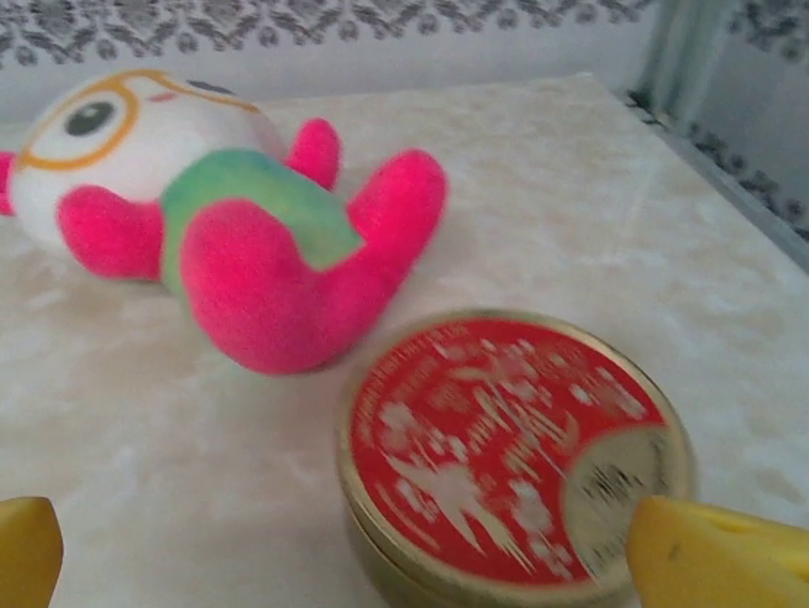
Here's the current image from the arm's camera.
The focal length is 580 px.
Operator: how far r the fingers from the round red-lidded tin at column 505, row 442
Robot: The fingertips are 8.0 centimetres from the round red-lidded tin.
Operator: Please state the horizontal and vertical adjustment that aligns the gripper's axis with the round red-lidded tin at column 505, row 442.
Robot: To line the gripper up with the round red-lidded tin at column 505, row 442 in its own frame, it should move 4.5 centimetres right and 3.0 centimetres down.
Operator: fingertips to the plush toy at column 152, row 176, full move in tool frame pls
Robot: Estimate: 7.4 centimetres left, 2.2 centimetres up and 15.7 centimetres forward.
